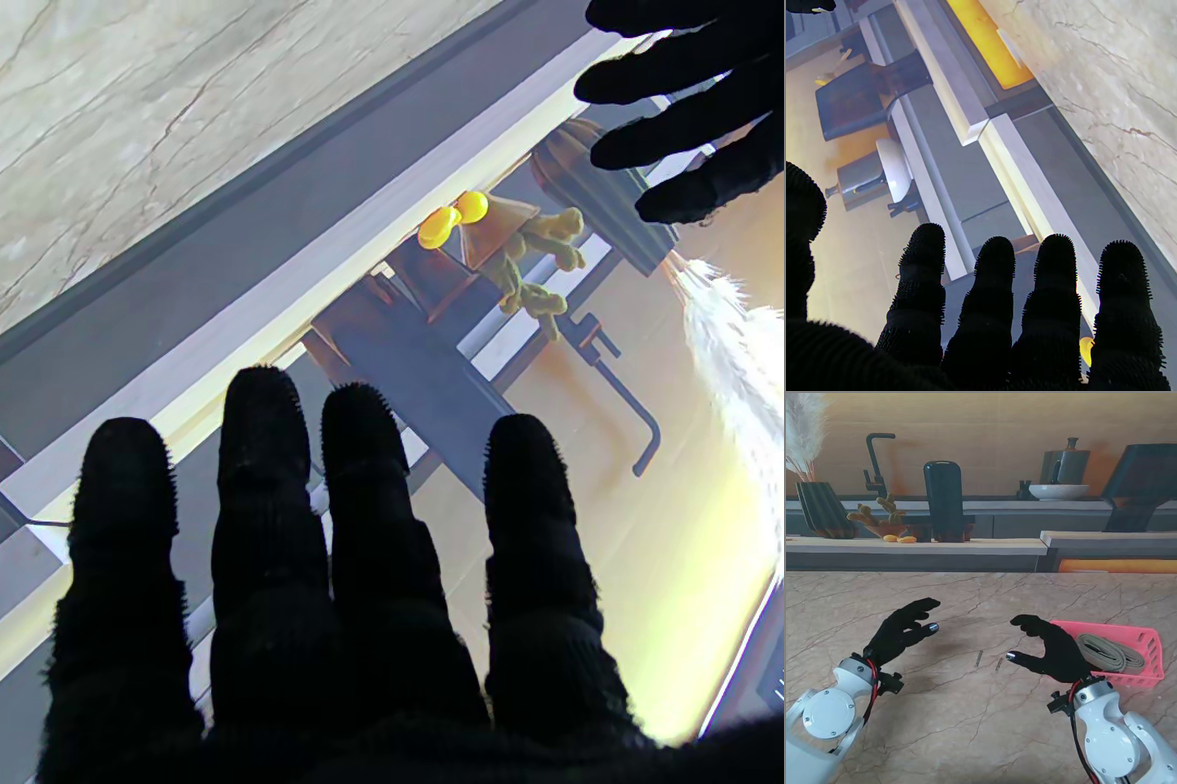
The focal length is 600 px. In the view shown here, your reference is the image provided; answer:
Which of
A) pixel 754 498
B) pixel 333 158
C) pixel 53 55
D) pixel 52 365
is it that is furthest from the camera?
pixel 754 498

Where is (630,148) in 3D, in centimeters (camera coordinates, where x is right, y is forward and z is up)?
(11.0, 27.4, 11.2)

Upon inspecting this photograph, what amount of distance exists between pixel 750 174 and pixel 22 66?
29.3 cm

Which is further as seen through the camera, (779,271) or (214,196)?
(779,271)

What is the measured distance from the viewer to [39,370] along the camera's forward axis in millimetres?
433

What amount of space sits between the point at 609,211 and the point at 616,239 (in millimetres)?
33

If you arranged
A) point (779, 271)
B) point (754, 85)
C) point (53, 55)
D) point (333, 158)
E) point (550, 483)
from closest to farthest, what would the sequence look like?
point (550, 483) < point (53, 55) < point (754, 85) < point (333, 158) < point (779, 271)

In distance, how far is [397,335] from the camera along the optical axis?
1.732ft

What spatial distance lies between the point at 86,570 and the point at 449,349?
45.9 centimetres

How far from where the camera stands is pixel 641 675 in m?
0.526

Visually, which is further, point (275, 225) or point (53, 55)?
point (275, 225)

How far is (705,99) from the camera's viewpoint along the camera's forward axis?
10.38 inches

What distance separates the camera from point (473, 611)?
0.486 metres

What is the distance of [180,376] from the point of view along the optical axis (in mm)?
461

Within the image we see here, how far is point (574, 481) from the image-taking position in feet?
1.815

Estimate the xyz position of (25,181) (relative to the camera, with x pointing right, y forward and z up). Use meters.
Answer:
(-0.178, 0.286, 0.102)

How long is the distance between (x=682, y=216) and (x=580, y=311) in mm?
355

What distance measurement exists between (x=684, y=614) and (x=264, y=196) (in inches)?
21.50

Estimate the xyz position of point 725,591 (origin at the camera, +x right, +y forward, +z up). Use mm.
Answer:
(326, 582, -195)

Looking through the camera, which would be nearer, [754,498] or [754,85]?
[754,85]

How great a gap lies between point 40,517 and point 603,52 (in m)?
0.792

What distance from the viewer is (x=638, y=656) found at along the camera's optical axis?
529 mm

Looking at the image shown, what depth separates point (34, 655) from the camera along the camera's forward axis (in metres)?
0.385
